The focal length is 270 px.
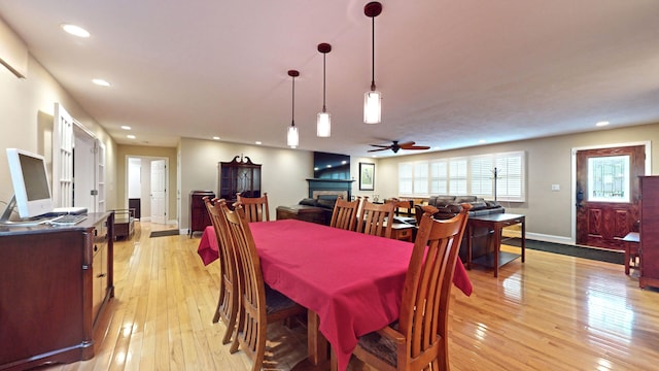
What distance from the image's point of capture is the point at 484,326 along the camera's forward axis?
226cm

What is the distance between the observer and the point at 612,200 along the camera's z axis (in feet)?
16.4

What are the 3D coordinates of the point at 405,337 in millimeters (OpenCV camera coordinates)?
(314, 629, 1102)

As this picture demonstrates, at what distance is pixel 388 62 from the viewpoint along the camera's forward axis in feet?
7.82

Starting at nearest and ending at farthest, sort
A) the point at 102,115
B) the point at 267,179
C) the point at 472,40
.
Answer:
the point at 472,40, the point at 102,115, the point at 267,179

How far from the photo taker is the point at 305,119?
14.3ft

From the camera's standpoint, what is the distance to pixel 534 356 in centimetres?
187

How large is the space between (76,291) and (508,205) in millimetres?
7724

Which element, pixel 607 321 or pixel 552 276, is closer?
pixel 607 321

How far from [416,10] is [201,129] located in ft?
15.6

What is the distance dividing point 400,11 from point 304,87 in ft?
4.92

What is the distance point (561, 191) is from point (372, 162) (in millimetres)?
5615

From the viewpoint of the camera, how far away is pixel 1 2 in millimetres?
1635

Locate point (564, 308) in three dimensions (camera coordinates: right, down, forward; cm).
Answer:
(229, 120, 259)

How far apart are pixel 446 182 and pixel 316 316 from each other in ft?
24.4

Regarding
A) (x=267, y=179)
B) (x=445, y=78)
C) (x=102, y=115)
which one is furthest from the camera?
(x=267, y=179)

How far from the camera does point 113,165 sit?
6523 millimetres

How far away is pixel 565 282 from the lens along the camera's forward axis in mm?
3266

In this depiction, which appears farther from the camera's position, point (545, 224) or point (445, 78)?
point (545, 224)

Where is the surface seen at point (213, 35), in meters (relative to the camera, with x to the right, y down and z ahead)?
(-0.86, -1.12, 1.98)

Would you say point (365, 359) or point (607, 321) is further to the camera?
point (607, 321)

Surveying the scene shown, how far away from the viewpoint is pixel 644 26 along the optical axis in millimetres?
1827

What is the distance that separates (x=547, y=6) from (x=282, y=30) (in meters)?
1.69
